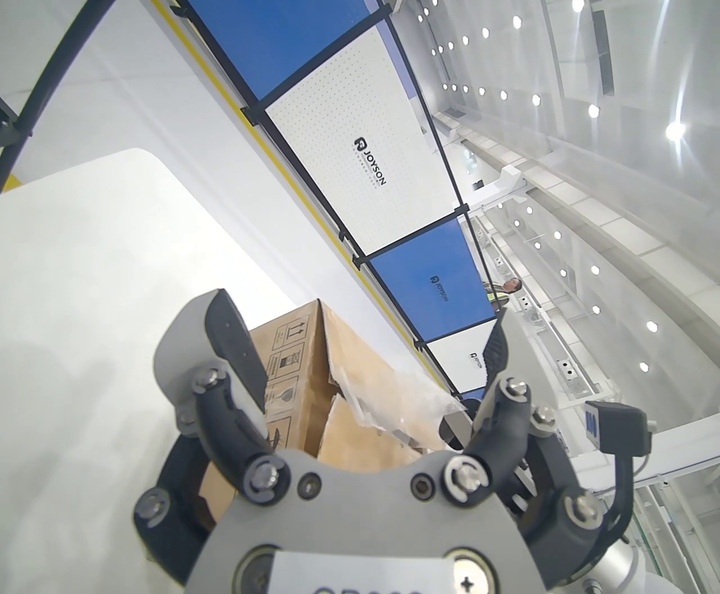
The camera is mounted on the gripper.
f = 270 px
Under 2 m from the camera, the point at (402, 312)? Reply YES or NO.
NO
Under 0.3 m from the camera, the point at (599, 412)? Reply YES or NO.
YES
Under 3.6 m from the camera, the point at (303, 125)? Reply YES or NO.
YES
Under 9 m from the camera, the point at (453, 365)? Reply YES or NO.
YES
Under 0.5 m from the camera, the point at (86, 347)? Reply YES or NO.
YES
Under 20 m from the camera, the point at (532, 206)? Reply YES or NO.
YES
How far away from the viewer does the point at (354, 327) sit, in meters? Roughly is fine. Answer in a sentence.
Looking through the camera, the point at (354, 327) is about 2.2 m away.
